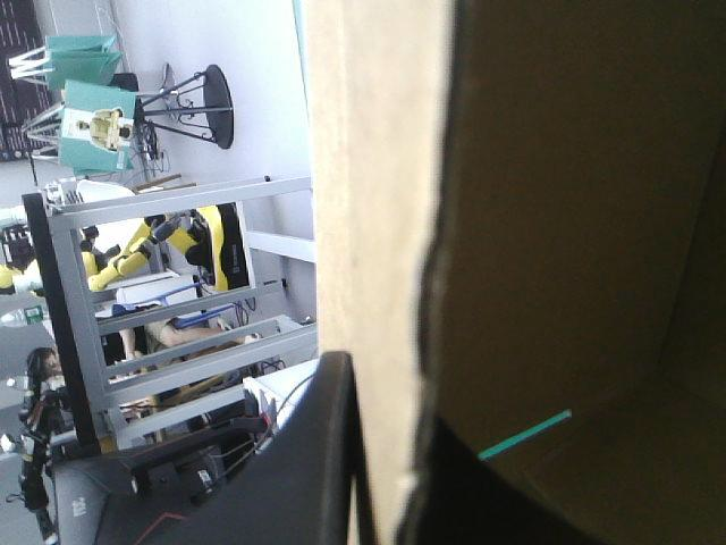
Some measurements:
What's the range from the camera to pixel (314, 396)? roughly 9.5 cm
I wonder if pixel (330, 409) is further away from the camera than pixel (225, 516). yes
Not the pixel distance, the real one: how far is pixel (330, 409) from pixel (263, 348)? roughly 203.6 cm
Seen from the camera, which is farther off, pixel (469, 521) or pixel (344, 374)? pixel (344, 374)
